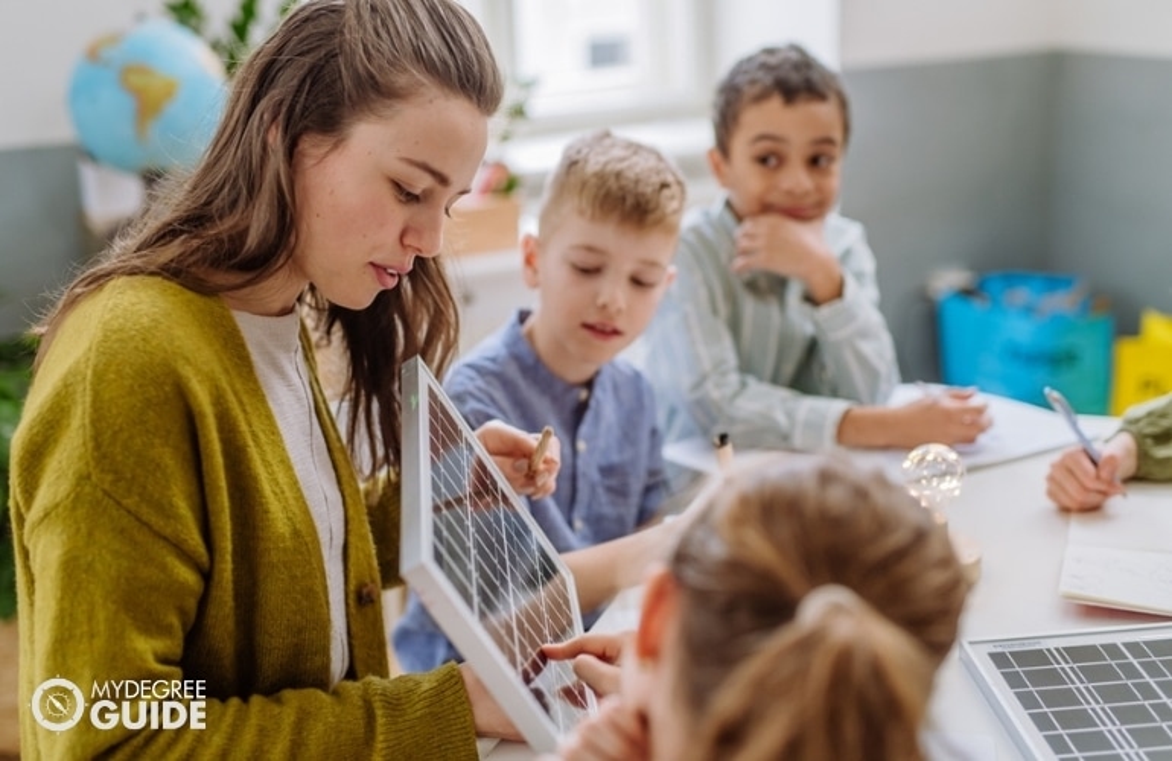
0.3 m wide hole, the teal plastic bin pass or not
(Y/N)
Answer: N
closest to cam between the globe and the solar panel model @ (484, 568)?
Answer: solar panel model
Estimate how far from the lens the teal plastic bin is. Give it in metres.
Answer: 4.05
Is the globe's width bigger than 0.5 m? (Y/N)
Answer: N
